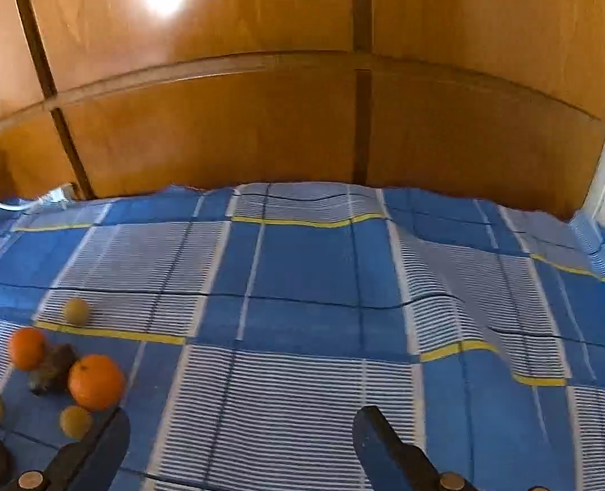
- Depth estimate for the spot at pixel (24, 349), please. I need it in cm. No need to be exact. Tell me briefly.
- Along the camera's viewing axis, the spot at pixel (24, 349) is 20 centimetres out.
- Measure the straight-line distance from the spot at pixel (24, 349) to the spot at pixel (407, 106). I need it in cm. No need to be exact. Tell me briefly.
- From the spot at pixel (24, 349) to the spot at pixel (407, 106) it is 46 centimetres.
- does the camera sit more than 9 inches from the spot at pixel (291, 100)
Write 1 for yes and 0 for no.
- 1
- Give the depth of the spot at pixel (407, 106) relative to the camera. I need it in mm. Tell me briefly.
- In this image, the depth of the spot at pixel (407, 106) is roughly 378 millimetres.
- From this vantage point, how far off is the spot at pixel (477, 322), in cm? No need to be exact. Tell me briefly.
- In this image, the depth of the spot at pixel (477, 322) is roughly 24 centimetres.
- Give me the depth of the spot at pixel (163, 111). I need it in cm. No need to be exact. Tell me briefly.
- The z-distance from the camera to the spot at pixel (163, 111) is 38 centimetres.
